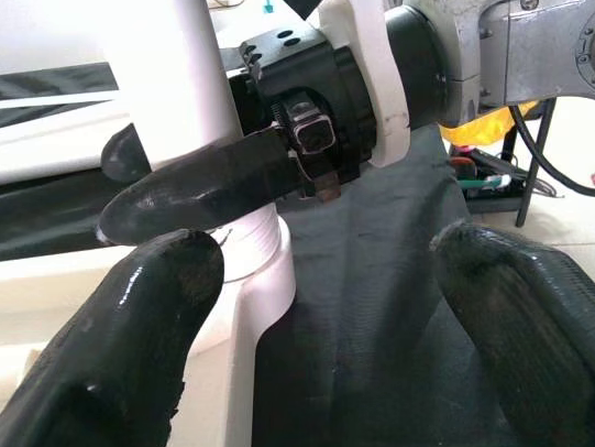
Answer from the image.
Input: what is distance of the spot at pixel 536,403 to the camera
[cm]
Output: The camera is 6.8 centimeters from the spot at pixel 536,403.
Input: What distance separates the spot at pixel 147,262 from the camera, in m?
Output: Around 0.076 meters.
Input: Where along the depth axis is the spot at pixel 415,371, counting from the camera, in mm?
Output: Close to 209 millimeters.
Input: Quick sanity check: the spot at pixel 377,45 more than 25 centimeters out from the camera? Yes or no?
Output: No.
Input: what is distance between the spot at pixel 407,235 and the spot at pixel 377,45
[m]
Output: About 0.158 meters.
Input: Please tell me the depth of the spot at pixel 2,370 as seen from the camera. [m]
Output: Looks like 0.217 meters.
